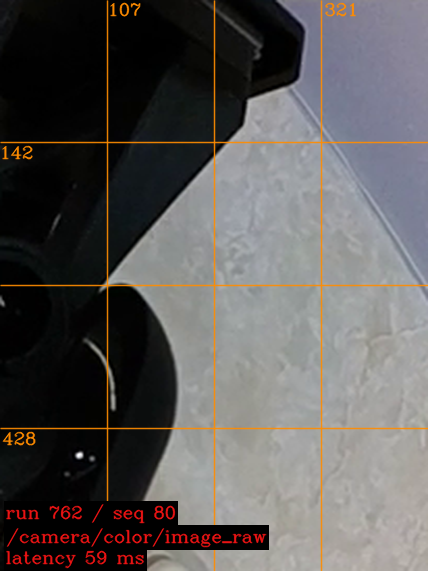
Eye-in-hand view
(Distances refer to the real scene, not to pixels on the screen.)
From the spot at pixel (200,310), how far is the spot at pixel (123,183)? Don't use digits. Thirteen inches
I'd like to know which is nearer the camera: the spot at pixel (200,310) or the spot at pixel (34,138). The spot at pixel (34,138)
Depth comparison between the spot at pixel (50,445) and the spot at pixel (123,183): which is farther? The spot at pixel (123,183)
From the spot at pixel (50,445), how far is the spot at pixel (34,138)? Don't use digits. Three inches
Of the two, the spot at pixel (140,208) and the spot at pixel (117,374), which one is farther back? The spot at pixel (140,208)
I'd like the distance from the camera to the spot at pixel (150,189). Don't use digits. Five inches
